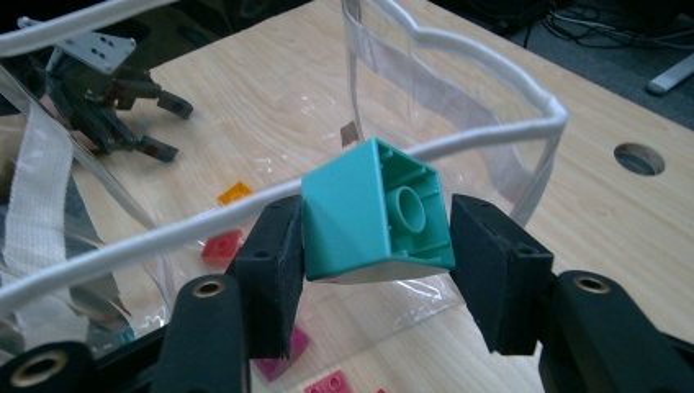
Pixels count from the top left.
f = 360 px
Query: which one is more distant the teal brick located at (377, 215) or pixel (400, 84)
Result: pixel (400, 84)
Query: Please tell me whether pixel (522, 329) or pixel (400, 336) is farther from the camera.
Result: pixel (400, 336)
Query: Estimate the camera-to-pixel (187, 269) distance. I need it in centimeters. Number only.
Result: 33.8
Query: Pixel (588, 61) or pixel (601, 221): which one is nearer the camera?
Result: pixel (601, 221)
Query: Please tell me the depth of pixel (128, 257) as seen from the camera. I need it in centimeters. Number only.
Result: 11.5
